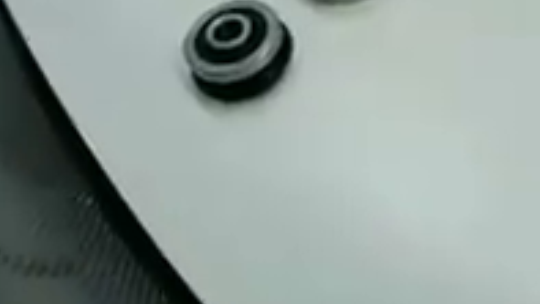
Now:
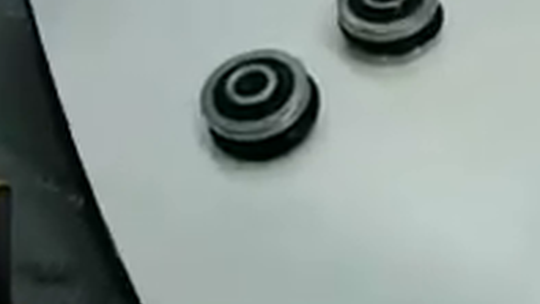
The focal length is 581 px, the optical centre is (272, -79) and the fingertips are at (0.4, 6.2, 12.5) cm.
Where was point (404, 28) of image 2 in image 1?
out of view
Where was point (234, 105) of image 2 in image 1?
[214, 50]
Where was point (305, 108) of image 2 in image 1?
[279, 49]
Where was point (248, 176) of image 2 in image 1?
[232, 114]
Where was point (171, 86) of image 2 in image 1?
[151, 41]
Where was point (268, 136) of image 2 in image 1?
[247, 76]
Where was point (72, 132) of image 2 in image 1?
[61, 100]
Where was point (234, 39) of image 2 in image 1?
out of view
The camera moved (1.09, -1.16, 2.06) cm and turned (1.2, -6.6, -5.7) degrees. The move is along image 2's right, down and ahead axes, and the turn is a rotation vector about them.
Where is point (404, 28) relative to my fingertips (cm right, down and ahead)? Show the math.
Same point in image 1: out of view, so can't triangulate
Depth ≈ 21.6 cm
Right of the camera ≈ 5.0 cm
Down from the camera ≈ 4.1 cm
From the fingertips = (right, down, depth) - fingertips = (5.0, 4.1, 21.6) - (0.4, 6.2, 12.5) = (4.6, -2.1, 9.1) cm
Would closing now pinch that exact spot? no
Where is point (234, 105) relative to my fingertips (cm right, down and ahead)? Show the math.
Same point in image 1: (214, 50)
Lens distortion: too large to triangulate
Depth ≈ 20.1 cm
Right of the camera ≈ -1.4 cm
Down from the camera ≈ 6.6 cm
From the fingertips = (right, down, depth) - fingertips = (-1.4, 6.6, 20.1) - (0.4, 6.2, 12.5) = (-1.8, 0.4, 7.6) cm
Would closing now pinch that exact spot? no
